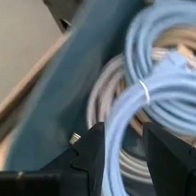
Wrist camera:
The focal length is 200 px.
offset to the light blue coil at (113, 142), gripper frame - 0.4 cm left, 2.5 cm down, 2.4 cm forward
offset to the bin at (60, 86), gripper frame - 4.0 cm left, 1.4 cm up, 3.2 cm forward
